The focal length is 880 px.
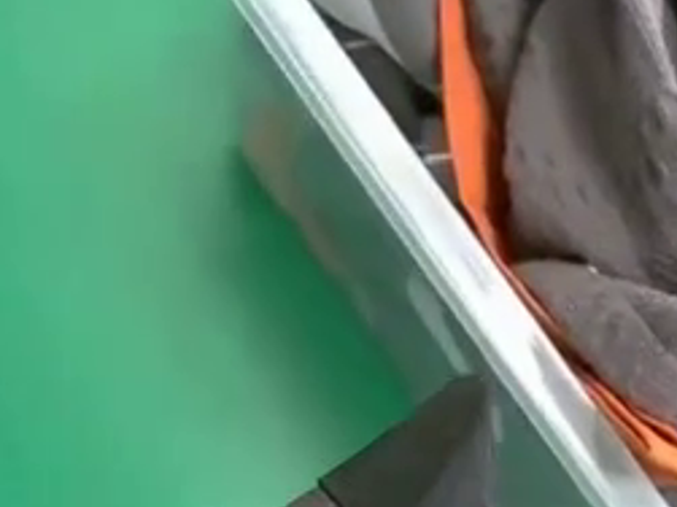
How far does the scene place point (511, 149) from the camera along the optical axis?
20.2cm

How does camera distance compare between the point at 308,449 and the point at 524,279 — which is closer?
the point at 524,279

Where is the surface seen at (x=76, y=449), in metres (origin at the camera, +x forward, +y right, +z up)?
(0.302, -0.079, -0.062)

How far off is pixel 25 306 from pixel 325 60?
0.542ft

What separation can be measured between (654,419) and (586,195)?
5.3 centimetres

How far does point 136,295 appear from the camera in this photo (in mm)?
321

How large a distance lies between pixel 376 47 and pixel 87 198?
5.95 inches

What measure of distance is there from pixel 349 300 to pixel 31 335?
10.3cm

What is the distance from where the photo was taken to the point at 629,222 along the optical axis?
19.1cm

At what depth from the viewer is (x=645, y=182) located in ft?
0.611

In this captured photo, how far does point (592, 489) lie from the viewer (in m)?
0.176

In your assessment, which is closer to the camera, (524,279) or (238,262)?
(524,279)

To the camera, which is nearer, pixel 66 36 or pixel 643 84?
pixel 643 84

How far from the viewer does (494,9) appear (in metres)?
0.208

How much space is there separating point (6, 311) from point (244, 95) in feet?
0.368

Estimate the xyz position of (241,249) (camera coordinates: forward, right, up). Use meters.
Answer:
(0.332, -0.032, 0.001)

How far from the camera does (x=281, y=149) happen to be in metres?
0.320

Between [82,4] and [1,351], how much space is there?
0.132 meters

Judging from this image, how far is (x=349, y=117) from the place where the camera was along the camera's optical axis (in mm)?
190

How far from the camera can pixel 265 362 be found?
1.050 feet

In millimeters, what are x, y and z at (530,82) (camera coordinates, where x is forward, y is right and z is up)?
(202, 45, 40)
